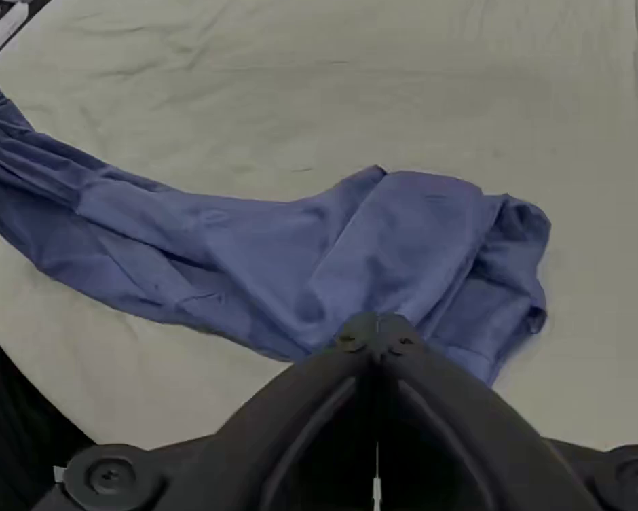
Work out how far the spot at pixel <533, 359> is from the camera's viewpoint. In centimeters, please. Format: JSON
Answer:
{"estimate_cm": 22.7}
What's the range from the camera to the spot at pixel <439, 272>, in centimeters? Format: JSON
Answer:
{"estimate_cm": 22.0}
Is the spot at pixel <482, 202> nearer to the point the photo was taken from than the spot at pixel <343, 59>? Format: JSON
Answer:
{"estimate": true}
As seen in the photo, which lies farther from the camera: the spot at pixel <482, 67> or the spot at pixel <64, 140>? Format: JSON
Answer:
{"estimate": "spot at pixel <64, 140>"}
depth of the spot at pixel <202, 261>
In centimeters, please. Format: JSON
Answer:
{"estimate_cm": 29.8}
